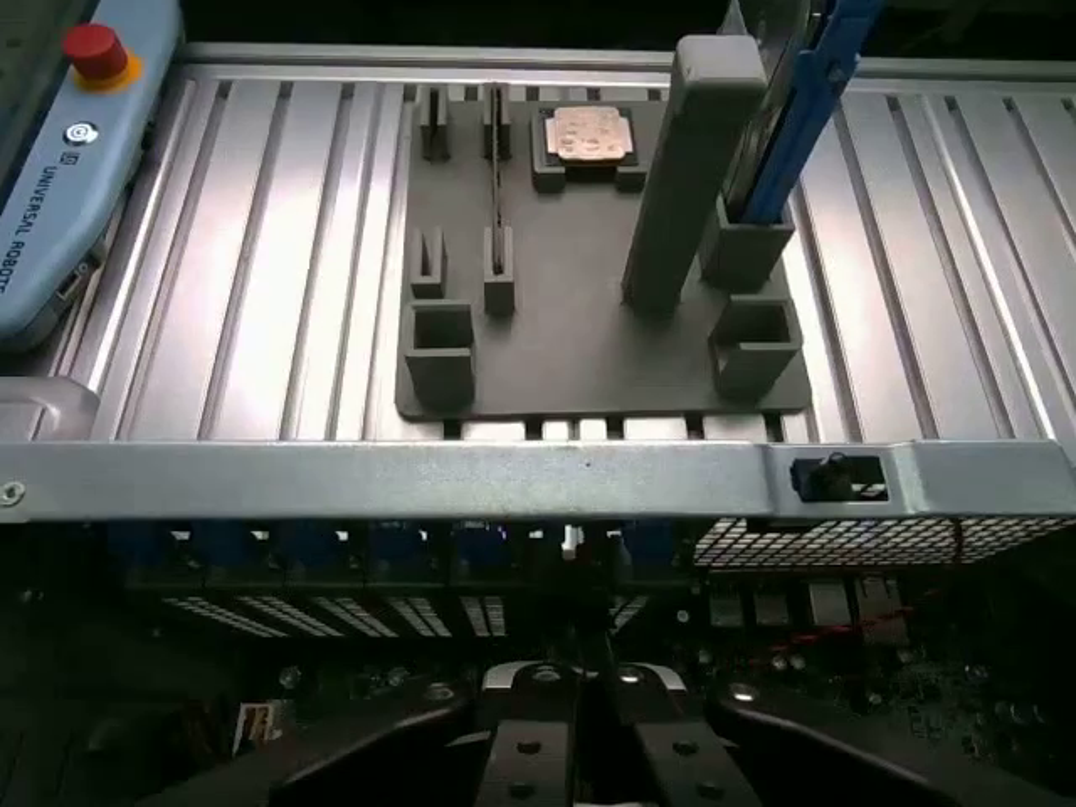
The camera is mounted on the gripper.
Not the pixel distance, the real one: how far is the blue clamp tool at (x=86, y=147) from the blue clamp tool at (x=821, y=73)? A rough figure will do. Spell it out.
thirty-seven centimetres

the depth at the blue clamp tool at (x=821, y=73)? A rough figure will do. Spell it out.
twenty-six centimetres

